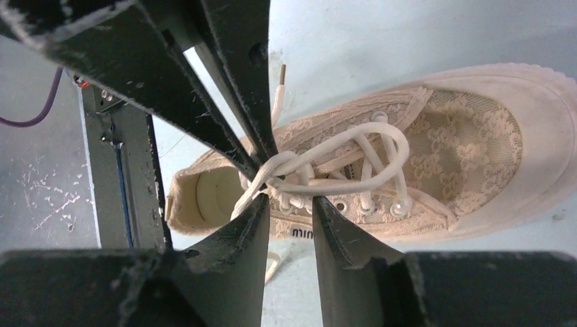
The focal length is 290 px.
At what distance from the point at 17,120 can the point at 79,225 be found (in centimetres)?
25.3

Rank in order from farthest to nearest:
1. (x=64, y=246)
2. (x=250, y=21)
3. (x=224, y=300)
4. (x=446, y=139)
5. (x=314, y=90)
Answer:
(x=64, y=246) > (x=314, y=90) > (x=446, y=139) > (x=250, y=21) > (x=224, y=300)

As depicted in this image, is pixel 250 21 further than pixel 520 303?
Yes

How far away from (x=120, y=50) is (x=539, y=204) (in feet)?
0.576

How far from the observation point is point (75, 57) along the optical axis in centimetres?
6.2

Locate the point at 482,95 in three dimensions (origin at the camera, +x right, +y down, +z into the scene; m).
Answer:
(0.093, -0.034, 0.142)

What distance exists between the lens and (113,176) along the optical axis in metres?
0.355

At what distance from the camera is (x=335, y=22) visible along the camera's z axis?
228mm

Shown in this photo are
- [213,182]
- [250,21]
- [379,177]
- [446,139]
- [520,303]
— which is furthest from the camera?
[213,182]

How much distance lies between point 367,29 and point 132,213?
317mm

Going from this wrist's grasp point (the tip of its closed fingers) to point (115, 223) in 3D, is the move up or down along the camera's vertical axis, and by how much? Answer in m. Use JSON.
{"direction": "down", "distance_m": 0.055}

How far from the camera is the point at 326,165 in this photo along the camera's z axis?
0.562ft

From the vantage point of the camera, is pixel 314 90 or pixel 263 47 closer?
pixel 263 47

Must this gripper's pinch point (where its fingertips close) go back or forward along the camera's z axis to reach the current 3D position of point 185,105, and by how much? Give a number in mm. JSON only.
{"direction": "back", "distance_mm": 52}

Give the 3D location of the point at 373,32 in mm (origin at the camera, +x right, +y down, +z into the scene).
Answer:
(61, -97, 214)

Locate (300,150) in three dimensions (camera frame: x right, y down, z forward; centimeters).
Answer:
(0.5, -0.8, 17.4)

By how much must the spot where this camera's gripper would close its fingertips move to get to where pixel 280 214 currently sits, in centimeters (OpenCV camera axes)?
(-0.5, 1.2, 2.5)

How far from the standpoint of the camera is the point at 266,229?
0.447ft

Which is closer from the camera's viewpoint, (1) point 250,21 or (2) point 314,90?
(1) point 250,21

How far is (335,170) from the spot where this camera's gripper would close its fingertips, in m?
0.038

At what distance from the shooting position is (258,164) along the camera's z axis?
0.144 m

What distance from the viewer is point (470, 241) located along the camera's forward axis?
0.611 feet

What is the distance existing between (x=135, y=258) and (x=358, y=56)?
0.714ft

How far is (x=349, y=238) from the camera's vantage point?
3.46 inches

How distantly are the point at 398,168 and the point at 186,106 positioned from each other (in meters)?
0.098

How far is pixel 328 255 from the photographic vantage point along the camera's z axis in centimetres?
8.9

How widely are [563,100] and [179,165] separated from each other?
300 millimetres
